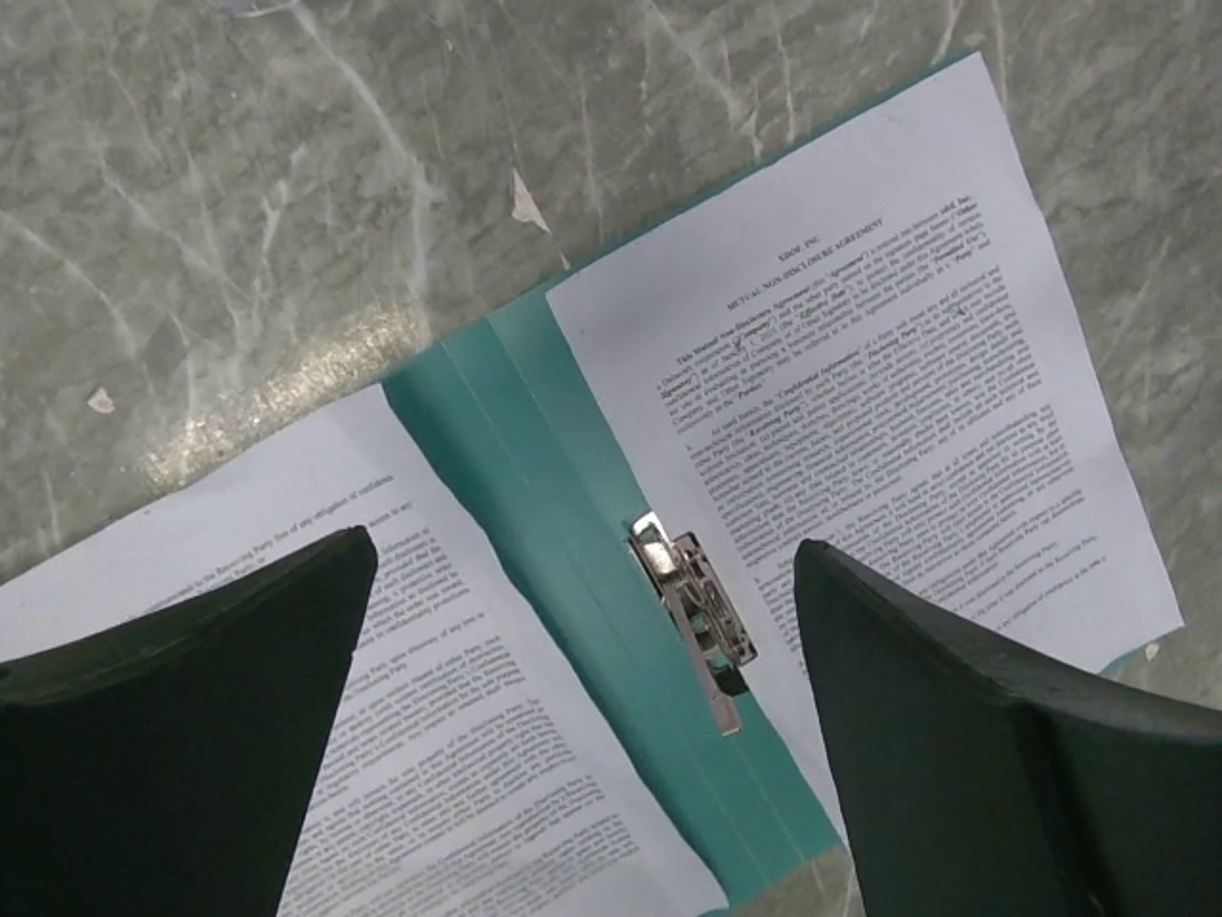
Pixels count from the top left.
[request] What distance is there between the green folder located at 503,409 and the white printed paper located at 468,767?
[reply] about 15.8 centimetres
